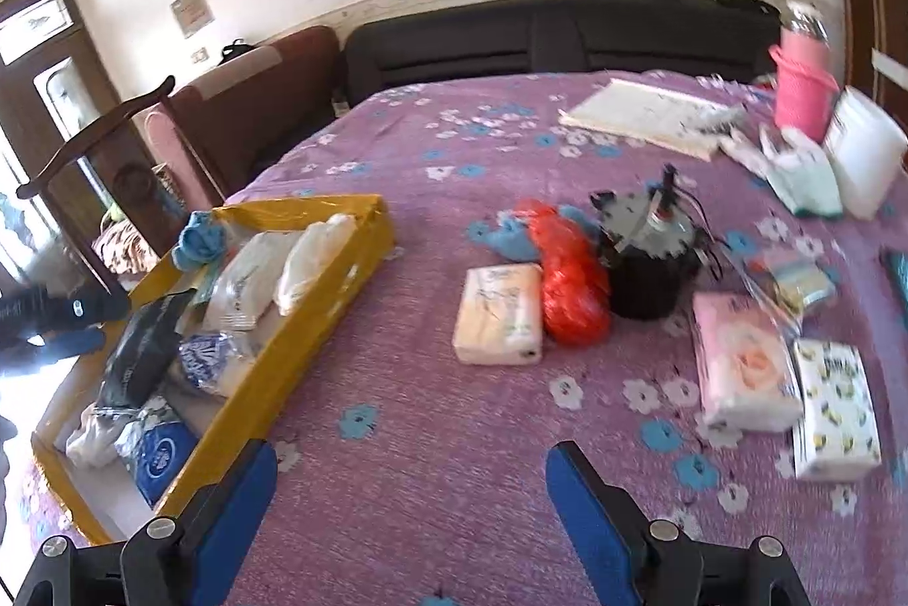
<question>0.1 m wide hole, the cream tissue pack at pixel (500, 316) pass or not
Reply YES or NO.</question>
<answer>YES.</answer>
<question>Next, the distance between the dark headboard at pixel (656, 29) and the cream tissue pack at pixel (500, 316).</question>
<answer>Roughly 1.434 m.</answer>
